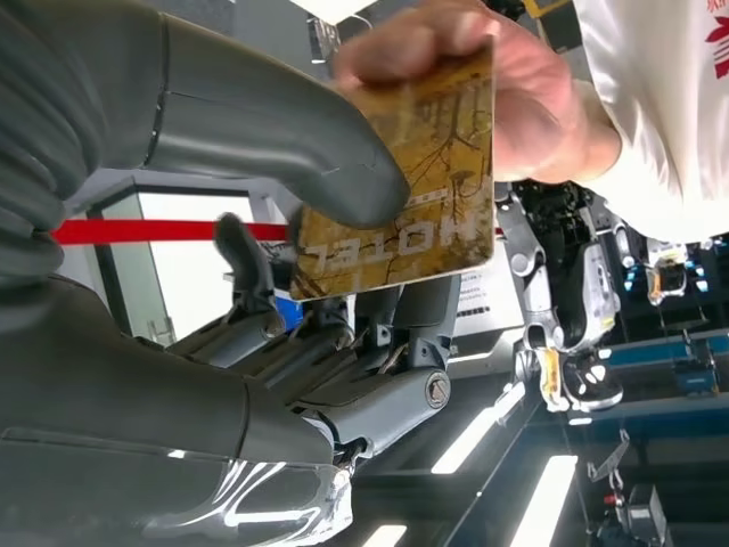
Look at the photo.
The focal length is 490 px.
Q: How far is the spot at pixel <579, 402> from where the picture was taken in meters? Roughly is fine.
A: ~1.8 metres
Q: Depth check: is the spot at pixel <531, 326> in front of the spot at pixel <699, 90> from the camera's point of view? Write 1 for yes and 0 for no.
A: 0
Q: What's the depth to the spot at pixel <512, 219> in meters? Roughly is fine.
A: ~1.8 metres
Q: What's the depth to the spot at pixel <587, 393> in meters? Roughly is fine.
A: ~1.8 metres
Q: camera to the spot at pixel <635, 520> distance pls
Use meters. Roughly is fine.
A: ~1.7 metres
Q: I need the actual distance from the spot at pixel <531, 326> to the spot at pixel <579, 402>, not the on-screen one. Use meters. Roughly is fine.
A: ~0.4 metres
